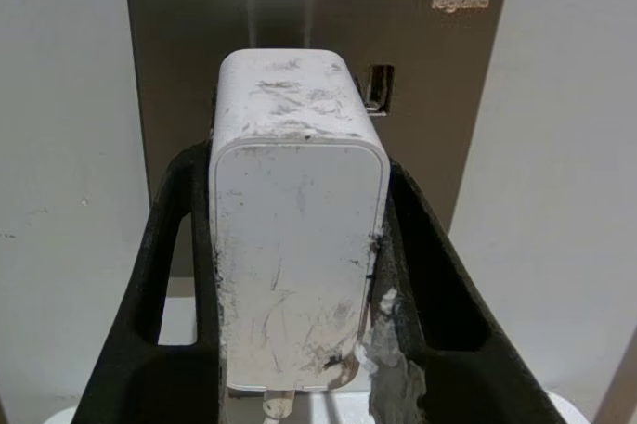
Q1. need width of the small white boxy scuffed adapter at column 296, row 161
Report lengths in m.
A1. Roughly 0.033 metres.

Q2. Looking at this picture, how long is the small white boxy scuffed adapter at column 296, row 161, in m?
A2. Maybe 0.075 metres.

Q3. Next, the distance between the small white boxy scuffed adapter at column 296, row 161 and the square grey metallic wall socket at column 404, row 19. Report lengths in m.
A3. 0.057 metres

